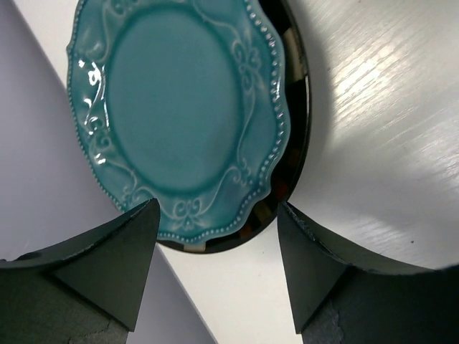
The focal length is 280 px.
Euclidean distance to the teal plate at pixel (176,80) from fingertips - 10.1 cm
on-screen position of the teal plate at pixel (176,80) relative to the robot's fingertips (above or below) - above
